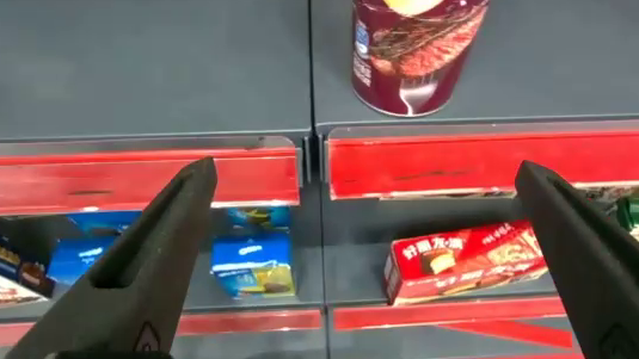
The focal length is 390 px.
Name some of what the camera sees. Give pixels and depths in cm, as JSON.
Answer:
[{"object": "maroon can", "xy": [421, 35], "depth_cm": 18.6}]

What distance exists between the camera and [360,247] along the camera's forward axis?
1.958 feet

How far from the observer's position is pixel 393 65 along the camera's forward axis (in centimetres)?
20.3

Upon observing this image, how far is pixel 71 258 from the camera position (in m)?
0.476

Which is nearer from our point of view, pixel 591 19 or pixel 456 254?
pixel 591 19

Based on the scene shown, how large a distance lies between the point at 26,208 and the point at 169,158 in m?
0.100

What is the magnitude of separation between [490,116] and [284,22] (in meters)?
0.155

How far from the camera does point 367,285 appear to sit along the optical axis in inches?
22.26

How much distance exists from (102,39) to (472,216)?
54.3cm

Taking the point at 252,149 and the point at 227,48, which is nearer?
the point at 252,149

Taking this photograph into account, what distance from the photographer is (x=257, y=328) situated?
551 mm

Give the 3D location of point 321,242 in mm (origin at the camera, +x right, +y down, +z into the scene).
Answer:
(5, 98, 603)

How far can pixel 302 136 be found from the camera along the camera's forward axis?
23.1cm

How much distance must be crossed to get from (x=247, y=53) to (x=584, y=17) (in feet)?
0.800

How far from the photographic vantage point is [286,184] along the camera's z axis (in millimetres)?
241

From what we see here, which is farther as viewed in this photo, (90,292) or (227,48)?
(227,48)

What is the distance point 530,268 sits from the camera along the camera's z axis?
1.683ft

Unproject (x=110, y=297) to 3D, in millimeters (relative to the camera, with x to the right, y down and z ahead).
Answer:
(-40, 22, 76)
